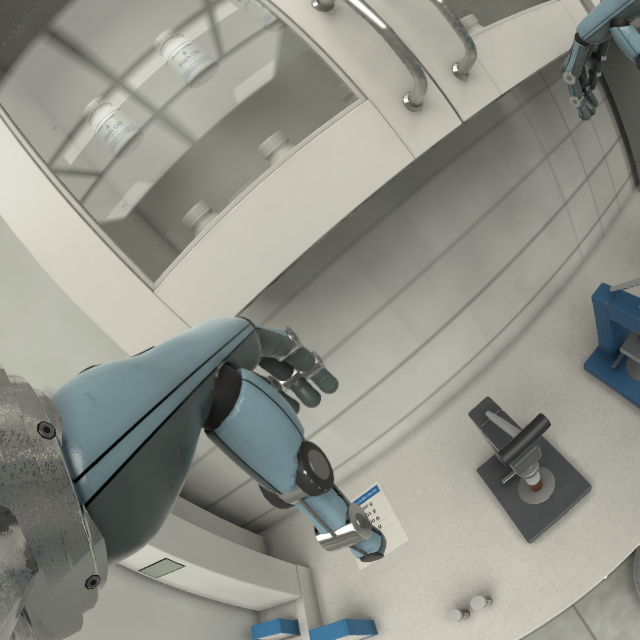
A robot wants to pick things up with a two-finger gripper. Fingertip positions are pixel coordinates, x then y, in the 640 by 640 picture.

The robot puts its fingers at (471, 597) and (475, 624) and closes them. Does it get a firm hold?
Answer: No

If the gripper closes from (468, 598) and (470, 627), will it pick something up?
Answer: No

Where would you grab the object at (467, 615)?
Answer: [[458, 626], [459, 603]]

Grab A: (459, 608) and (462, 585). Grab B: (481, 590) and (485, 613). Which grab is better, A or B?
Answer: B

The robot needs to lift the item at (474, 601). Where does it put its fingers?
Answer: [[480, 613], [483, 590]]

